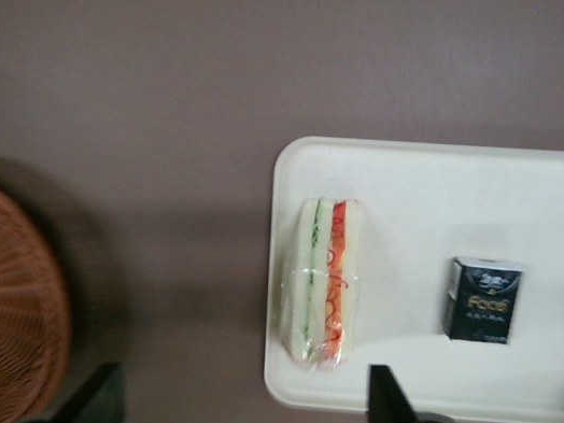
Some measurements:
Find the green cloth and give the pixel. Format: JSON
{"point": null}
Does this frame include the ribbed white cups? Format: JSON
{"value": false}
How much is the distance from the sandwich near (324, 281) to pixel (457, 326)? Give it in millimeters. Format: JSON
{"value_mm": 131}
